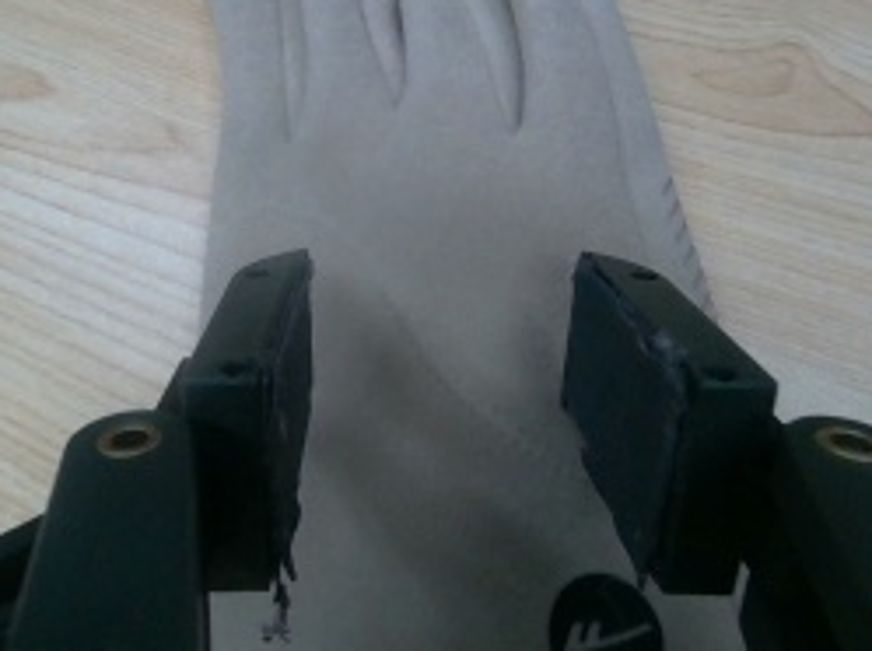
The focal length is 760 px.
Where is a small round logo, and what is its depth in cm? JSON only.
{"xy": [600, 621], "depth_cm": 9.1}
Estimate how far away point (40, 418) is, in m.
0.13
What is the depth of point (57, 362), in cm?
13.3
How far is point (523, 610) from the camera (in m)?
0.09
